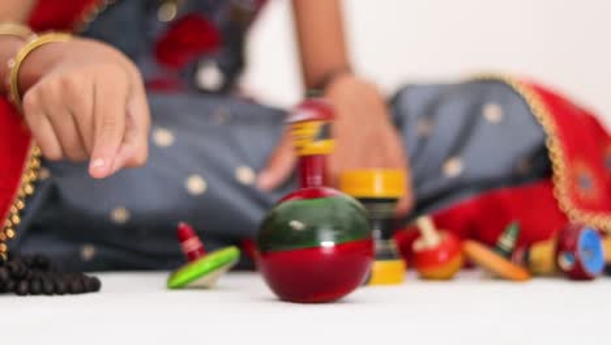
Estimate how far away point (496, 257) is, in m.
0.743
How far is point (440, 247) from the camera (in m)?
0.757
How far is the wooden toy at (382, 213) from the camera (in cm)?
72.7
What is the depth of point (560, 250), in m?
0.739
